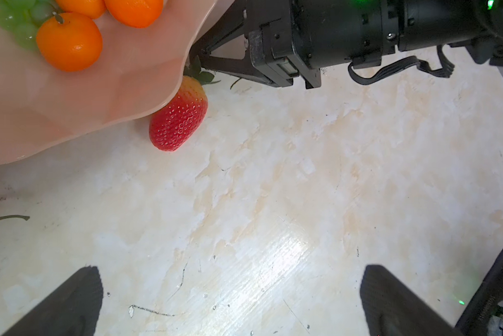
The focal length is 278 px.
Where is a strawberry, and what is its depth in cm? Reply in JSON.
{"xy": [180, 115], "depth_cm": 21.5}
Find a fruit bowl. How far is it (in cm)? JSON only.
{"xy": [0, 130], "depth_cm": 15.9}
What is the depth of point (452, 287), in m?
0.30
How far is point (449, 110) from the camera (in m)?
0.35
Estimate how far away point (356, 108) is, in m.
0.30
